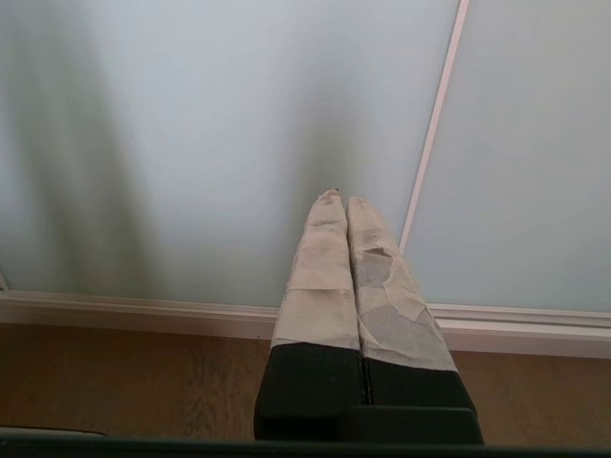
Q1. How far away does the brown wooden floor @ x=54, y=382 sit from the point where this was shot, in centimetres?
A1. 78.8cm

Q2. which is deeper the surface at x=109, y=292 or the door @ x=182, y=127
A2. The surface at x=109, y=292

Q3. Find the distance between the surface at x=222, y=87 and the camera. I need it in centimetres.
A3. 59.6cm

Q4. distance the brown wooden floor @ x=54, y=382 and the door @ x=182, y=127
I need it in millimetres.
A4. 564mm

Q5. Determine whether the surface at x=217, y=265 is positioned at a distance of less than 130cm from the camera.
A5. Yes

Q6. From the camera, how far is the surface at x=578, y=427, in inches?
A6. 31.5in

